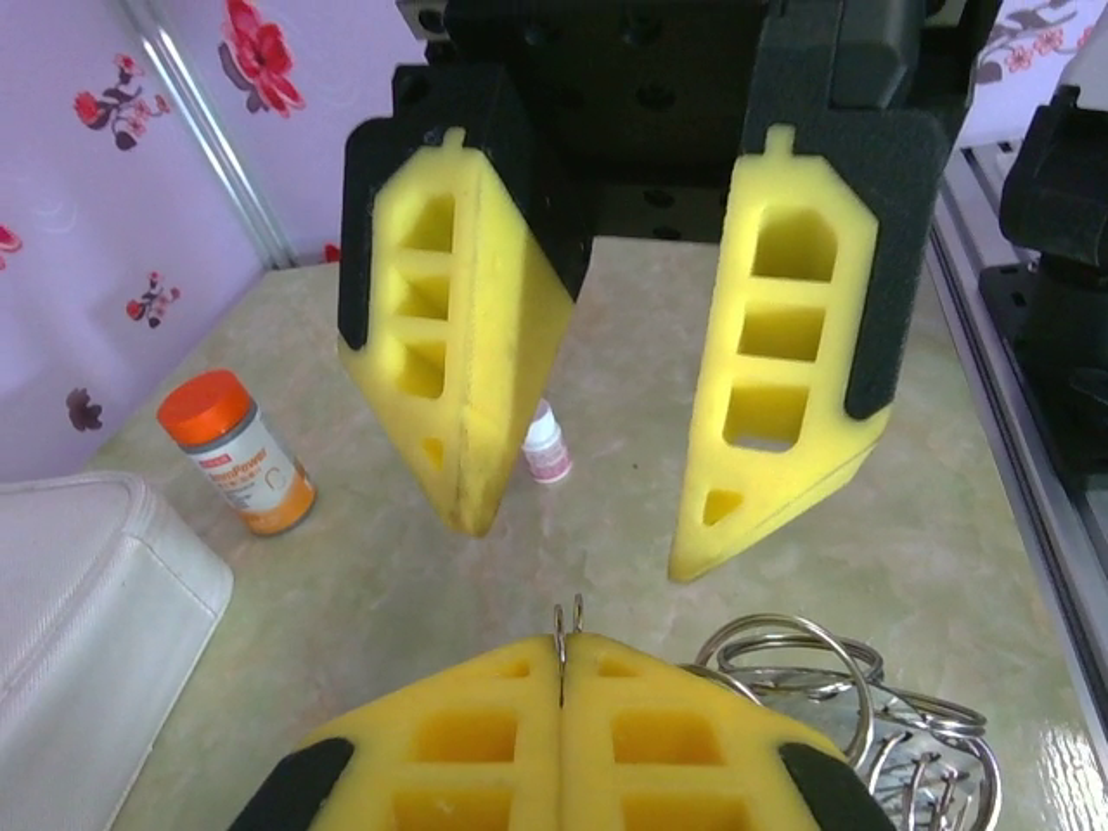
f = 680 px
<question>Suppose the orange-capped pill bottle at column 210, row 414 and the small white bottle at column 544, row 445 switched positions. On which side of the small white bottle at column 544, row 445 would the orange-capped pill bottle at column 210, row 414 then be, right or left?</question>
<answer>right</answer>
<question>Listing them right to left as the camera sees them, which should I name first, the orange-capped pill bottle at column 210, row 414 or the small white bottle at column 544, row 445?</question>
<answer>the small white bottle</answer>
